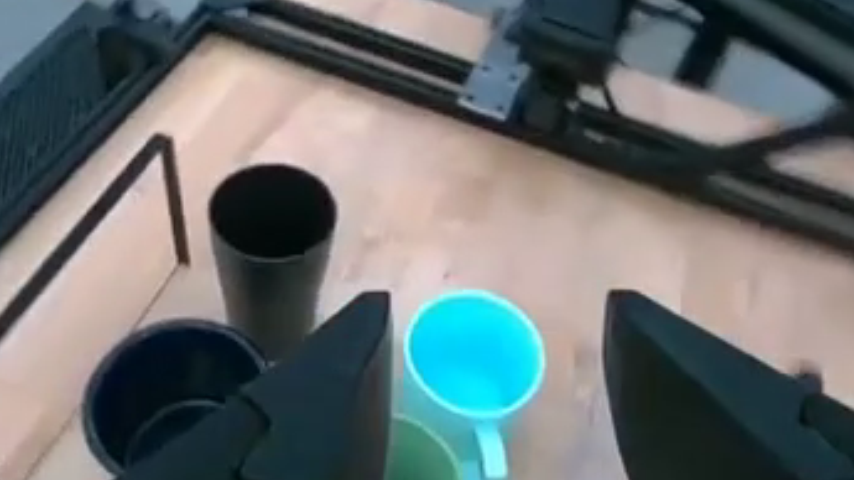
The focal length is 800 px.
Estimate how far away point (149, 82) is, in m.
0.773
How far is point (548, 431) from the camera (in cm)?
55.6
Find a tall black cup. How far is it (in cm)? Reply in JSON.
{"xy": [271, 206], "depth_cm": 52.3}
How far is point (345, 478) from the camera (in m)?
0.073
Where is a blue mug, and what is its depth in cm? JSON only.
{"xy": [476, 347], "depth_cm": 52.5}
